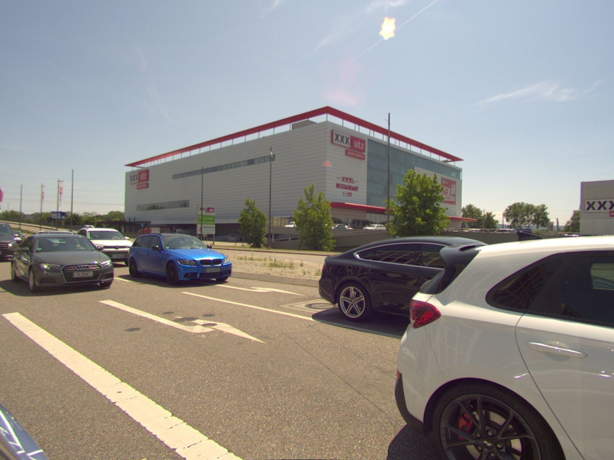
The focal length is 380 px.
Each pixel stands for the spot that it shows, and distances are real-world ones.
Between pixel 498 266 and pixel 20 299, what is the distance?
31.5ft

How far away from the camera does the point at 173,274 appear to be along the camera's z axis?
34.9 ft

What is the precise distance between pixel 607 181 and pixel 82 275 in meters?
35.9

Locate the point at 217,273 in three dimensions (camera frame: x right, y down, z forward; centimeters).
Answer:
(-261, 124, 1115)

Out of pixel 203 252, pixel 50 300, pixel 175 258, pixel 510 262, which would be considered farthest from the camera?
pixel 203 252

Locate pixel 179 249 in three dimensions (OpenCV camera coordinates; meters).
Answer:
(-3.78, 0.56, 11.38)

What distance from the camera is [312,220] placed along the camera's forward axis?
4322 cm

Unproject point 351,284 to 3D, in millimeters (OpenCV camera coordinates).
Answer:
(726, 869, 6276)

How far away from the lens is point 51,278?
29.9 feet

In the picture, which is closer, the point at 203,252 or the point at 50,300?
the point at 50,300

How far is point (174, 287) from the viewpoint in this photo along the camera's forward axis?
10.3 metres

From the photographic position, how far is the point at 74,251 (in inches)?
394

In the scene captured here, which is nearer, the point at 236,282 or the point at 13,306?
the point at 13,306

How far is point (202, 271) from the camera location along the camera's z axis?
10751 mm

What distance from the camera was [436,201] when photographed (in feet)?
112

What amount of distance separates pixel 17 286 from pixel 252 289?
634cm

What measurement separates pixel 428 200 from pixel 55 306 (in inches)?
1239

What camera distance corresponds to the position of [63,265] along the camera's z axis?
9.19m

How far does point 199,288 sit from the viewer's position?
9.95 m

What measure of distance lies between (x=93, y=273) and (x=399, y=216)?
102 ft

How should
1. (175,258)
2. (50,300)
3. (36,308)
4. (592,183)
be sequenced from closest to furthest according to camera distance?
(36,308) → (50,300) → (175,258) → (592,183)

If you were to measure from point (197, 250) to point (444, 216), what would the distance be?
27.0 m

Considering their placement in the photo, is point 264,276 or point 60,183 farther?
point 60,183
